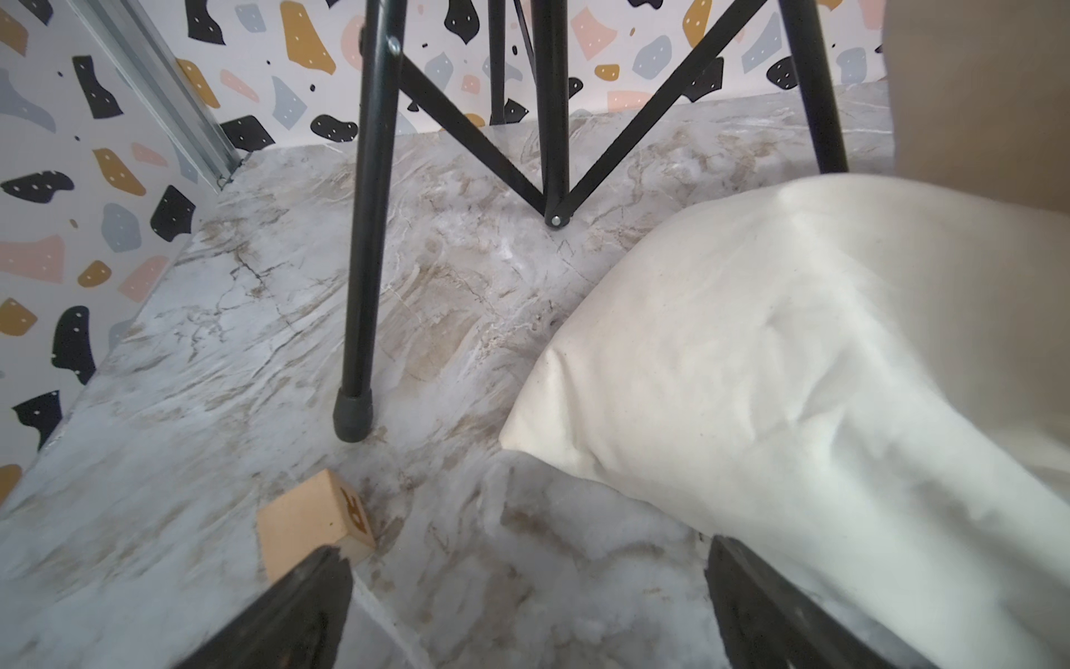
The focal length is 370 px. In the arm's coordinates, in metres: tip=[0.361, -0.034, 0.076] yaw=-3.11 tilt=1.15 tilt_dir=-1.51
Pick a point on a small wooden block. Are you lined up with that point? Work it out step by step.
Small wooden block: pixel (307, 522)
Where the gripper would land if lowered vertically: (541, 601)
Offset right in the image ≈ -0.090 m
Offset up in the image ≈ 0.023 m
Image right, in the arm's axes = (cos(yaw), sin(yaw)) = (cos(-3.11), sin(-3.11)) = (-1.000, -0.032)
Image up, in the arm's axes = (-sin(yaw), cos(yaw)) = (0.032, -1.000)
Move = offset right × image right + offset up × image up = -0.090 × (-1.000, -0.032) + 0.023 × (0.032, -1.000) = (0.091, -0.020) m
Target = tip + move = (0.361, -0.034) + (0.091, -0.020) = (0.452, -0.054) m
Length of the move = √(0.091² + (-0.020)²) = 0.093 m
Lined up (within 0.02 m)? 0.093 ≥ 0.02, so no
